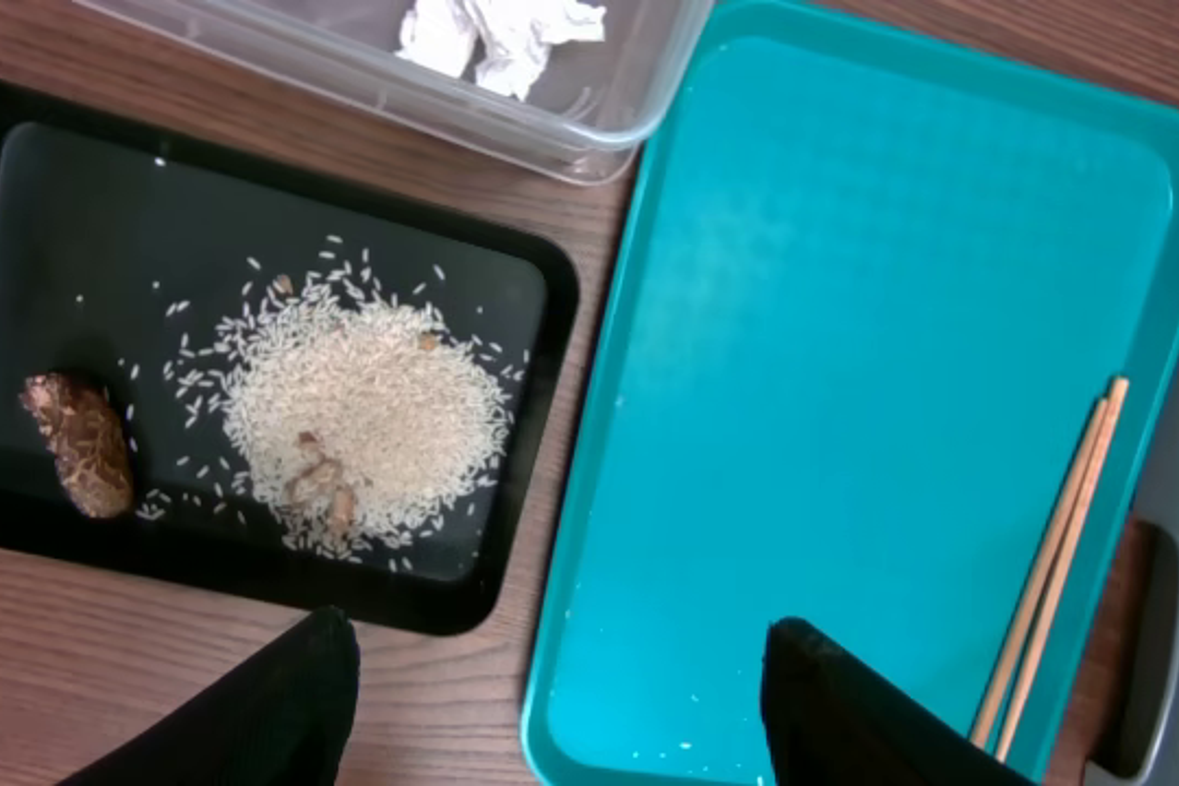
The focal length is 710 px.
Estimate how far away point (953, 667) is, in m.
0.40
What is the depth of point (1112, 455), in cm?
38.9
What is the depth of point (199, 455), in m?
0.33
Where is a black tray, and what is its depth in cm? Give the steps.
Location: (64, 204)
Edges: (149, 574), (254, 157)
Size in pixels = √((254 − 149)² + (574 − 157)²) = 430 px
Real size ≈ 19.8 cm
Depth = focal length × real size / size in pixels = 710 × 19.8 / 430 = 32.7 cm
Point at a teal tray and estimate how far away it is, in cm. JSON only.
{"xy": [926, 215], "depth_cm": 36.1}
